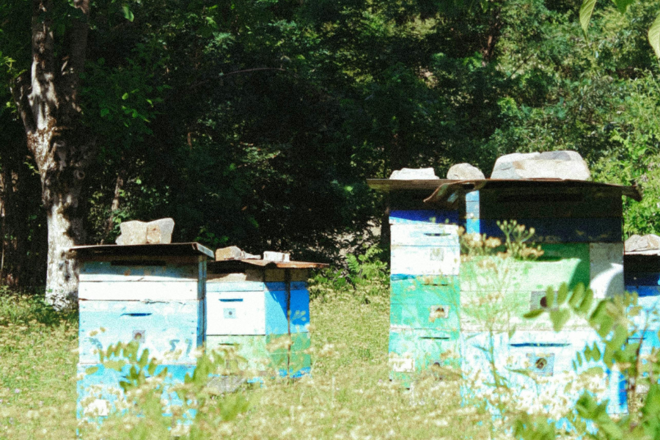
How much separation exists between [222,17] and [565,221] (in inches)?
629

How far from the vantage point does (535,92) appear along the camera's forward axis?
104ft

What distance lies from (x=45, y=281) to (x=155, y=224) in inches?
813

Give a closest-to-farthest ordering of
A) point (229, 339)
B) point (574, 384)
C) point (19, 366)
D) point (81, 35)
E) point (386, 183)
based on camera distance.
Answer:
point (574, 384) < point (386, 183) < point (229, 339) < point (19, 366) < point (81, 35)

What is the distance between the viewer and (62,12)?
1716 centimetres

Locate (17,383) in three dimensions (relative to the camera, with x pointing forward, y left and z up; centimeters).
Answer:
(1151, 272, -143)

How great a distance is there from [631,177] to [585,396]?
55.6 ft

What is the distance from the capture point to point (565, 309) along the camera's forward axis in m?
2.76

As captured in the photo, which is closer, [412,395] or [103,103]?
[412,395]

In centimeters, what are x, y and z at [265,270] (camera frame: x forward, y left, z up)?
(1095, 53, -42)

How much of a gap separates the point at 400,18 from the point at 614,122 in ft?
27.1

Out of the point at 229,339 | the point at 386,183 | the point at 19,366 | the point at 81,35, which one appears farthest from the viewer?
the point at 81,35

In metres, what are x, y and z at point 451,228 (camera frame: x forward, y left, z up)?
(9.37, -0.86, -0.06)

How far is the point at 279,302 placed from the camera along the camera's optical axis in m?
11.3

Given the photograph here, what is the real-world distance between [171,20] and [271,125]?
5695 mm

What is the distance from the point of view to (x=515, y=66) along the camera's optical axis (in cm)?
3325

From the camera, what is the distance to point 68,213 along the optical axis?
2145 cm

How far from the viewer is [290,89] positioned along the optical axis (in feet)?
97.3

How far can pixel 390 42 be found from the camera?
31844mm

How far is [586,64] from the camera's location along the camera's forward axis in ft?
105

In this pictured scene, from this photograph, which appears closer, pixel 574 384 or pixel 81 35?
pixel 574 384

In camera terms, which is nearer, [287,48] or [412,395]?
[412,395]

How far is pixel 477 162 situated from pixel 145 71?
879 cm
